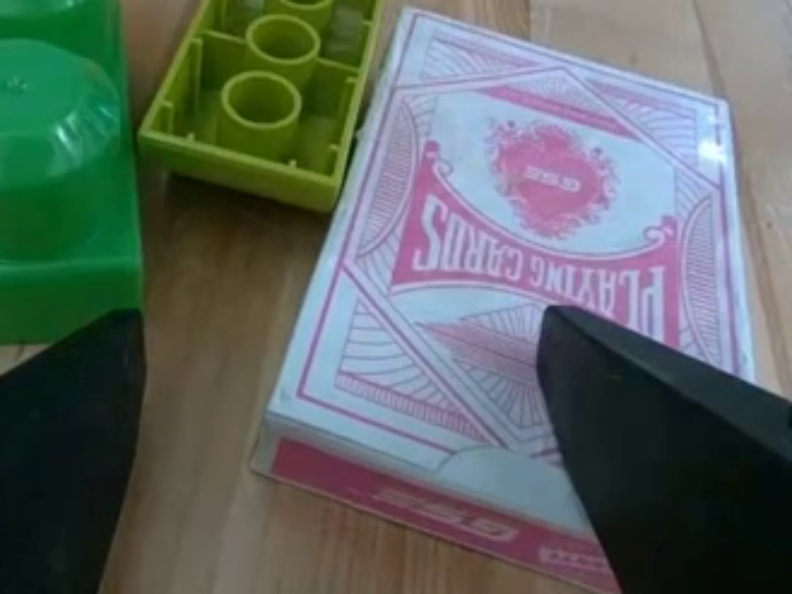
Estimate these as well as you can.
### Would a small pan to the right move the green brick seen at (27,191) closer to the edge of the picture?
Yes.

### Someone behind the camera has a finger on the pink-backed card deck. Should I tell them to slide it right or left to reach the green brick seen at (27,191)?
Left.

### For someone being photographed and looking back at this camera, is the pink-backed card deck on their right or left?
Left.

